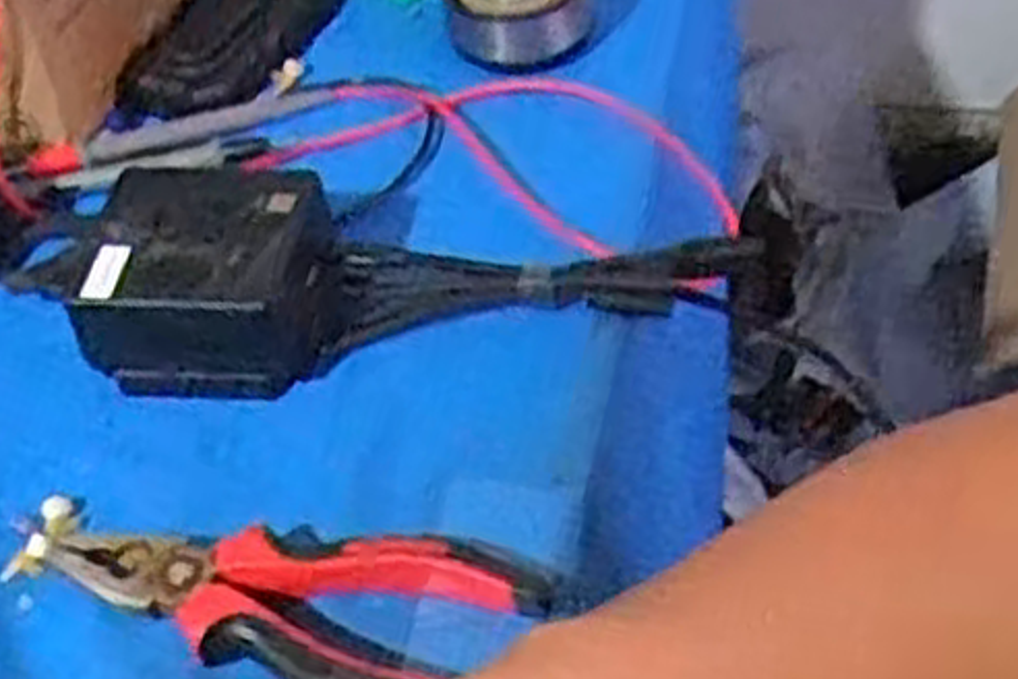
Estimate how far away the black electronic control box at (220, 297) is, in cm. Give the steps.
Edge pixels: (65, 301), (342, 299)
True size ≈ 10.1 cm
Apparent size = √((342 − 65)² + (301 − 299)²) = 277 px
Focal length ≈ 1480 px
Depth = focal length × true size ÷ apparent size = 1480 × 10.1 ÷ 277 = 54.0 cm
